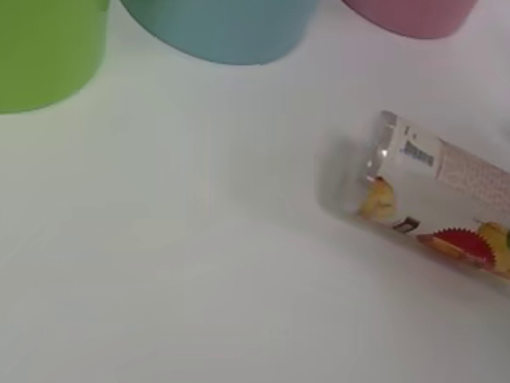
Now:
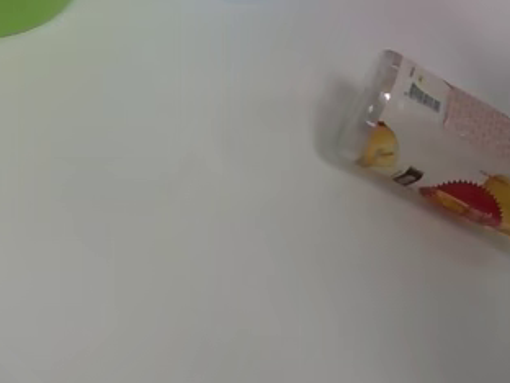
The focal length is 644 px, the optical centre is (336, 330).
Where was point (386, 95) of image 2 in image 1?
[383, 152]
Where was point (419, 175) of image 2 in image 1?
[416, 224]
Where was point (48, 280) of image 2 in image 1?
[74, 329]
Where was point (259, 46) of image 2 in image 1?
[265, 109]
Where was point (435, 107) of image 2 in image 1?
[429, 161]
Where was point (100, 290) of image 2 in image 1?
[122, 337]
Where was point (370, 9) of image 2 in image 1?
[368, 70]
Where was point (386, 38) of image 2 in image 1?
[384, 97]
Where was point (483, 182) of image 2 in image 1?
[476, 229]
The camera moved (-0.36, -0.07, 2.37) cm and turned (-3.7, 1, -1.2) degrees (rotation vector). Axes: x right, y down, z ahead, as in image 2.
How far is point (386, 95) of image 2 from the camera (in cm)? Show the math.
Match in image 1: (383, 152)
Lens distortion: small
With the camera's turn undone = (383, 152) rotated by (3.7, -1, 1.2) degrees = (377, 108)
Shift in y = 108 - 95 = 13 px
Pixels from centre = 108 - 330 = -222 px
Depth = (focal length * move down - pixels from centre * move ahead) / shift = (644 * (-0.07) - (-222) * 2.37) / 13 = (-45.08 - (-526.14)) / 13 = 481.06 / 13 = 37.0 cm
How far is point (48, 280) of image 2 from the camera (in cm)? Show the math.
Match in image 1: (74, 329)
Lens distortion: small
With the camera's turn undone = (74, 329) rotated by (3.7, -1, 1.2) degrees = (61, 282)
Shift in x = 61 - 48 = 13 px
Pixels from centre = 61 - 336 = -275 px
Depth = (focal length * move right - pixels from centre * move ahead) / shift = (644 * (-0.36) - (-275) * 2.37) / 13 = (-231.84 - (-651.75)) / 13 = 419.91 / 13 = 32.3 cm
